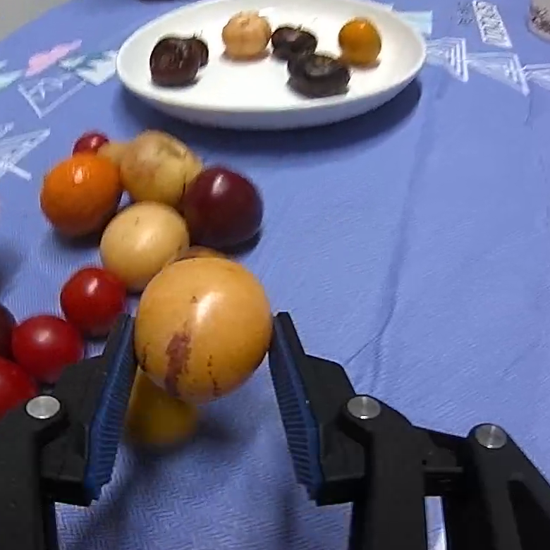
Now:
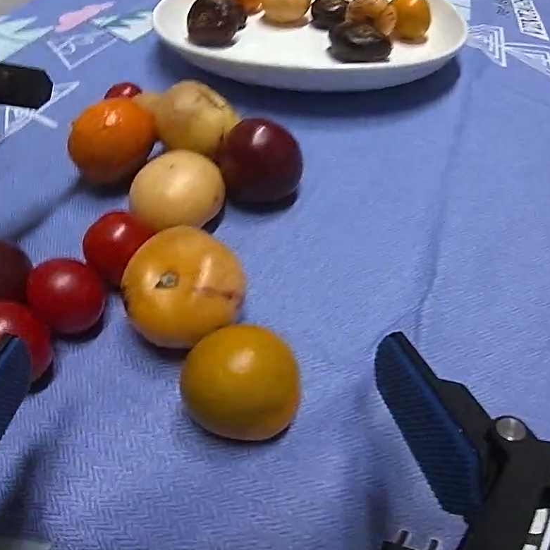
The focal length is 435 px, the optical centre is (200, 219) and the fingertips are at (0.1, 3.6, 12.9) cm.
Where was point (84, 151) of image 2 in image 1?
[56, 207]
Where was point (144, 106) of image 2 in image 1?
[110, 158]
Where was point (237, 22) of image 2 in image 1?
[198, 60]
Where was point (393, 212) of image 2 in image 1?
[355, 243]
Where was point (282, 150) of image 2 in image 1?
[241, 196]
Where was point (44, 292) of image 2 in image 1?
[28, 348]
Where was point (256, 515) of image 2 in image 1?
[230, 540]
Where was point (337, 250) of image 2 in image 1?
[299, 287]
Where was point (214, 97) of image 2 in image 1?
[175, 146]
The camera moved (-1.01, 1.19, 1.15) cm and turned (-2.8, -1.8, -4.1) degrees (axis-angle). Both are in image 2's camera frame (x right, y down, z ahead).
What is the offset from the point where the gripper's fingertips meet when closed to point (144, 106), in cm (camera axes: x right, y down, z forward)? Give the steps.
Match in image 1: (110, 158)
Lens distortion: too large to triangulate
Depth by eye ≈ 23.8 cm
Right of the camera ≈ -3.1 cm
Down from the camera ≈ -6.4 cm
From the fingertips = (right, down, depth) - fingertips = (-3.1, -6.4, 23.8) - (0.1, 3.6, 12.9) = (-3.2, -10.0, 10.9) cm
Between the fingers? no
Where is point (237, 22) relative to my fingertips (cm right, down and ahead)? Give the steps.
Match in image 1: (198, 60)
Lens distortion: too large to triangulate
Depth by eye ≈ 31.5 cm
Right of the camera ≈ 2.9 cm
Down from the camera ≈ -15.5 cm
From the fingertips = (right, down, depth) - fingertips = (2.9, -15.5, 31.5) - (0.1, 3.6, 12.9) = (2.8, -19.1, 18.6) cm
Between the fingers? no
